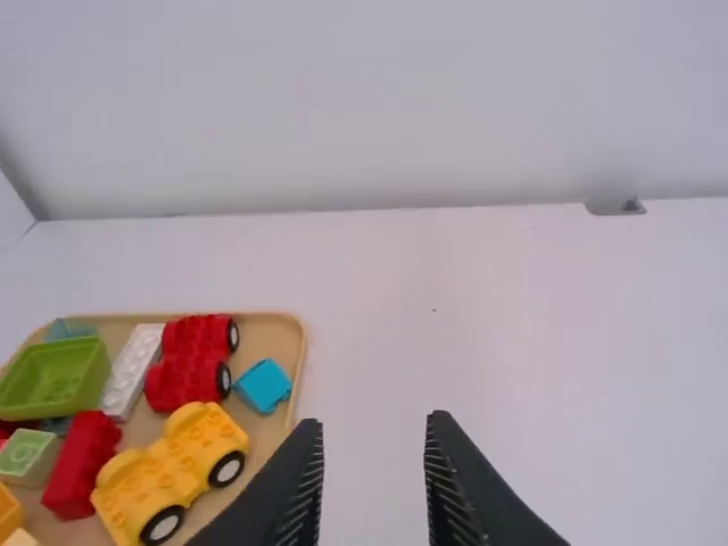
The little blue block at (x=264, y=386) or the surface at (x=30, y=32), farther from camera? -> surface at (x=30, y=32)
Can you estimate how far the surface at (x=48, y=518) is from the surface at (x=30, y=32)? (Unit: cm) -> 47.4
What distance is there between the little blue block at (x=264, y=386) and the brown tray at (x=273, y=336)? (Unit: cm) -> 7.4
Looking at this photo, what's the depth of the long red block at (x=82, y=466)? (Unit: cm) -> 29.3
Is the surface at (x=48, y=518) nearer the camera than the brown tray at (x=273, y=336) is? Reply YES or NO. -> YES
